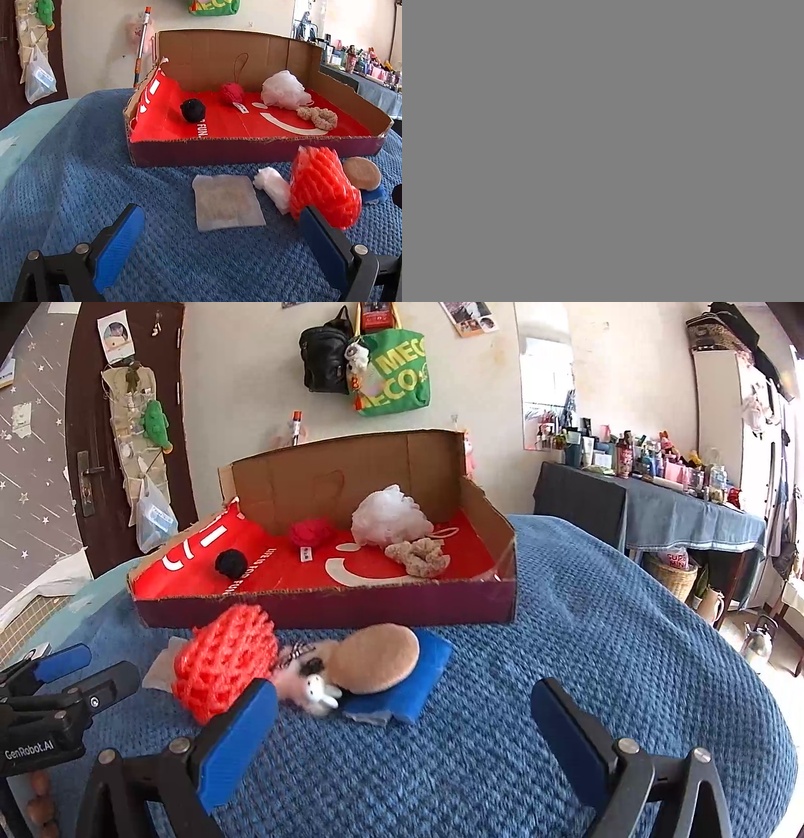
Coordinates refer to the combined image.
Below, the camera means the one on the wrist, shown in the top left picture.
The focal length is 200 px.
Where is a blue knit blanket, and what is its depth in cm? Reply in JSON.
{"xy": [60, 190], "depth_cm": 14.9}
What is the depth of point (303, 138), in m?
0.20
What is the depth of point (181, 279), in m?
0.11
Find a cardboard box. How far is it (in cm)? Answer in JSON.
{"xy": [238, 47], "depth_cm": 37.9}
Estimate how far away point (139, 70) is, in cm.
111.2
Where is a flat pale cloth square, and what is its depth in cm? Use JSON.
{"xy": [227, 203], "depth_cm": 17.0}
